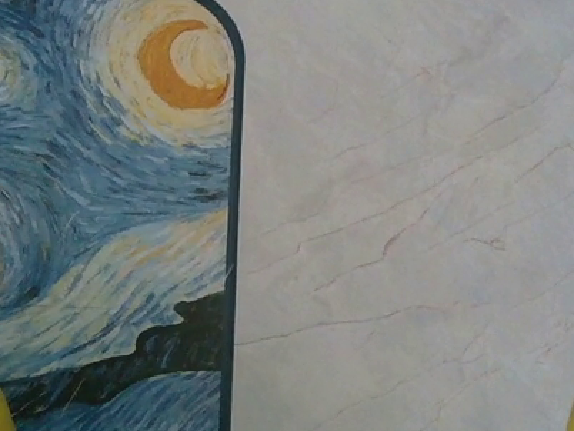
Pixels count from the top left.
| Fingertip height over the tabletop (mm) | 94 |
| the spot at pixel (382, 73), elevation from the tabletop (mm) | 0 |
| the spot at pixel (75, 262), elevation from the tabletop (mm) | 75 |
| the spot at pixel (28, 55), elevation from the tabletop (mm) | 74 |
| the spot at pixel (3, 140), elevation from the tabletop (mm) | 74 |
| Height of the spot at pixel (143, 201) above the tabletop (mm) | 75 |
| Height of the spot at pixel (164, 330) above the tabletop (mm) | 75 |
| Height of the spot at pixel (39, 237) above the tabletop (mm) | 75 |
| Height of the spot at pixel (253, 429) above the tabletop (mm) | 0 |
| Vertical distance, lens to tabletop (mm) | 184 |
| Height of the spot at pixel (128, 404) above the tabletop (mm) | 75 |
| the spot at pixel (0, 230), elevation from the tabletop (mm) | 74 |
